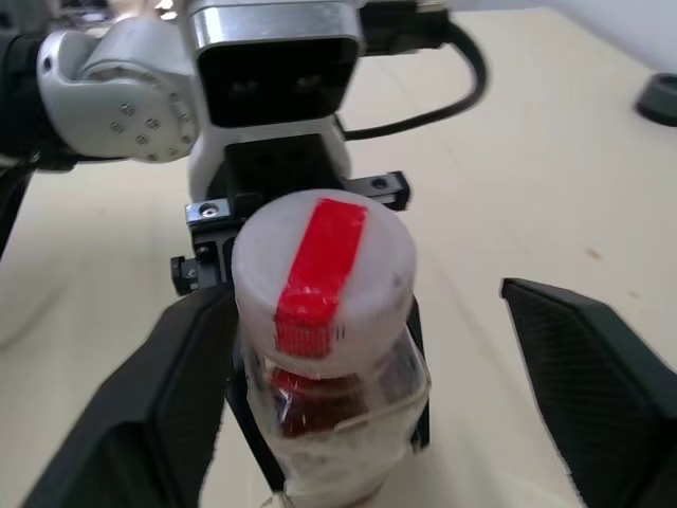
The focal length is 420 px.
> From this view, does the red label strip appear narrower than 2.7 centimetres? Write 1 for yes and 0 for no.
1
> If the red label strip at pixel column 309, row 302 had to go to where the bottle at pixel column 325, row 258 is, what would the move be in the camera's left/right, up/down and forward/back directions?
0.3 centimetres right, 0.8 centimetres up and 0.6 centimetres forward.
